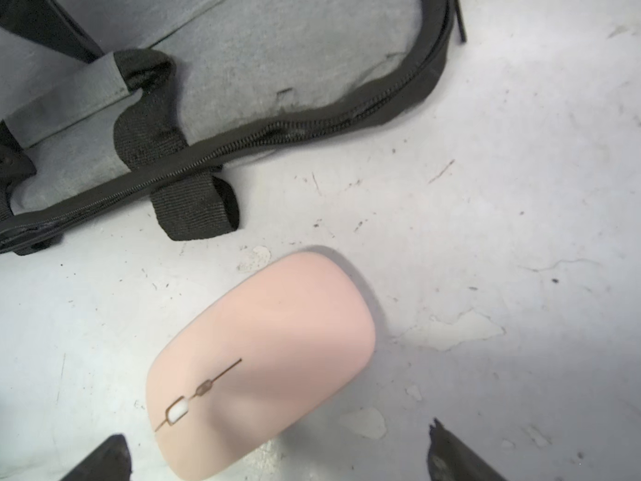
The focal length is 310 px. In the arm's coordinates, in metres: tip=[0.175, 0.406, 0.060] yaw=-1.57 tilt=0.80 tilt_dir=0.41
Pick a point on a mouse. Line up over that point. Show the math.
Mouse: at (279, 344)
Spot straight below the gripper: (316, 425)
Gap right in the image: about -0.010 m
Gap up in the image: about 0.032 m
Image right, in the arm's axes = (cos(yaw), sin(yaw)) = (cos(-1.57), sin(-1.57)) = (0.001, -1.000)
Image up, in the arm's axes = (-sin(yaw), cos(yaw)) = (1.000, 0.001)
Move = gap right * image right + gap up * image up = -0.010 * (0.001, -1.000) + 0.032 * (1.000, 0.001) = (0.032, 0.010) m
New position = tip + move = (0.175, 0.406) + (0.032, 0.010) = (0.207, 0.416) m
Length of the move = sqrt(0.032^2 + 0.010^2) = 0.034 m
Lined up already (within 0.02 m)? 0.034 >= 0.02, so no
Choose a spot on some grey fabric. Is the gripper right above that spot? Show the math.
Grey fabric: at (91, 89)
Spot straight below the gripper: (316, 425)
Gap right in the image: about -0.105 m
Gap up in the image: about 0.156 m
Image right, in the arm's axes = (cos(yaw), sin(yaw)) = (cos(-1.57), sin(-1.57)) = (0.001, -1.000)
Image up, in the arm's axes = (-sin(yaw), cos(yaw)) = (1.000, 0.001)
Move = gap right * image right + gap up * image up = -0.105 * (0.001, -1.000) + 0.156 * (1.000, 0.001) = (0.156, 0.105) m
New position = tip + move = (0.175, 0.406) + (0.156, 0.105) = (0.331, 0.511) m
Length of the move = sqrt(0.156^2 + 0.105^2) = 0.188 m
Lined up (within 0.02 m)? 0.188 >= 0.02, so no
